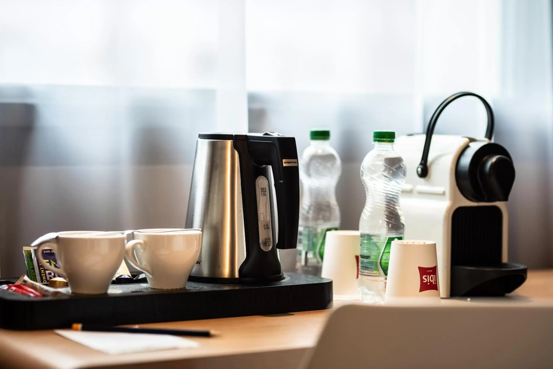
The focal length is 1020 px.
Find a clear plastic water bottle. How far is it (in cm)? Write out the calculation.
Position in the image: (380, 215)
Edges: (372, 301), (387, 130)
Apparent span = sqrt((387 - 372)^2 + (301 - 130)^2) = 172 px
Actual span: about 25.9 cm
Depth = focal length * actual span / apparent span = 1020 * 25.9 / 172 = 153.6 cm
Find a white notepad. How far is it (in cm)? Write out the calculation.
Position in the image: (126, 341)
Edges: (55, 331), (198, 344)
Apparent span = sqrt((198 - 55)^2 + (344 - 331)^2) = 144 px
Actual span: about 15.4 cm
Depth = focal length * actual span / apparent span = 1020 * 15.4 / 144 = 109.1 cm
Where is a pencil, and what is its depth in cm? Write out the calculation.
Position in the image: (145, 331)
Edges: (71, 326), (218, 334)
Apparent span = sqrt((218 - 71)^2 + (334 - 326)^2) = 147 px
Actual span: about 16.3 cm
Depth = focal length * actual span / apparent span = 1020 * 16.3 / 147 = 113.1 cm
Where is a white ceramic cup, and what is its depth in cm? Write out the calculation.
Position in the image: (85, 258)
Edges: (36, 250), (120, 264)
Apparent span = sqrt((120 - 36)^2 + (264 - 250)^2) = 85 px
Actual span: about 9.9 cm
Depth = focal length * actual span / apparent span = 1020 * 9.9 / 85 = 118.8 cm
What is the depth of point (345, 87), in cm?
169.9
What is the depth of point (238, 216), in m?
1.32
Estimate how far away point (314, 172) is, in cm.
164.8
